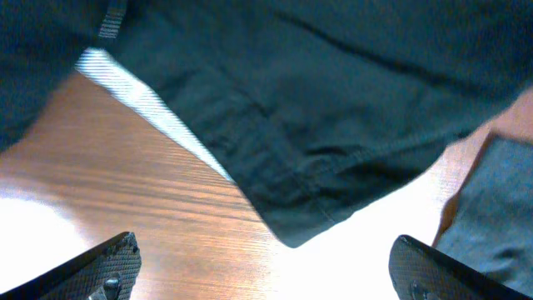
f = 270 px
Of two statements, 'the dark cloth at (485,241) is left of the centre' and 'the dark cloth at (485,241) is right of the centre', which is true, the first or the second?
the second

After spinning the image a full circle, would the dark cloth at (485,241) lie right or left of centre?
right

